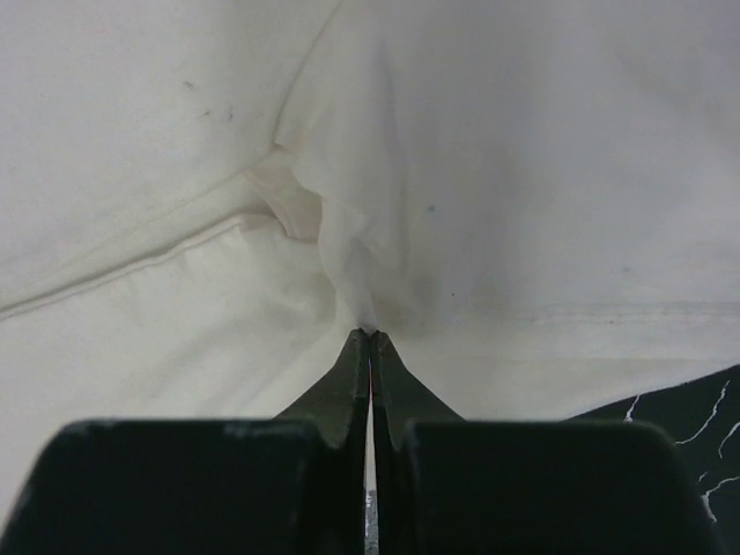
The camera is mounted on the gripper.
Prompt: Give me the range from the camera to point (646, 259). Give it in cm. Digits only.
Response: 16.0

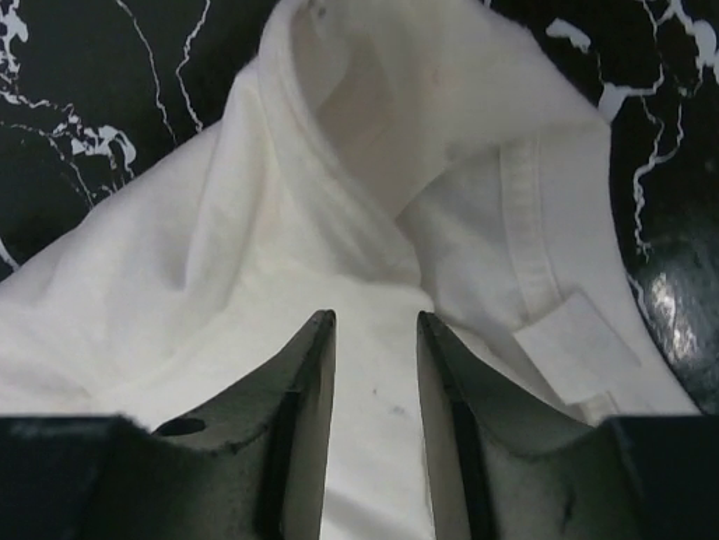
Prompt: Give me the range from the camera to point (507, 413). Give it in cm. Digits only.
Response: 8.1

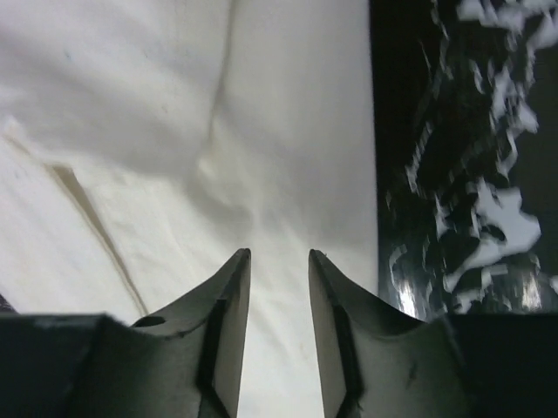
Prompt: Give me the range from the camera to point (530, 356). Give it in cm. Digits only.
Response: 3.2

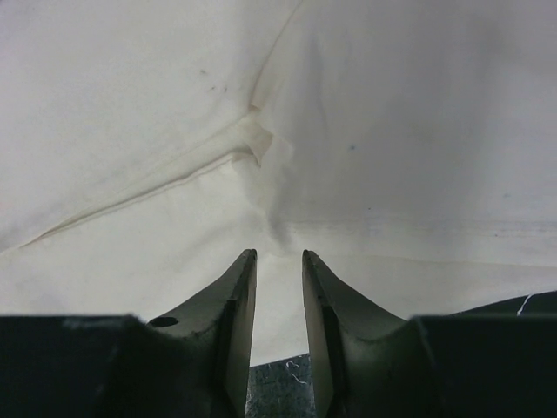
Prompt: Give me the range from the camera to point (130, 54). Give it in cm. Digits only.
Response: 16.6

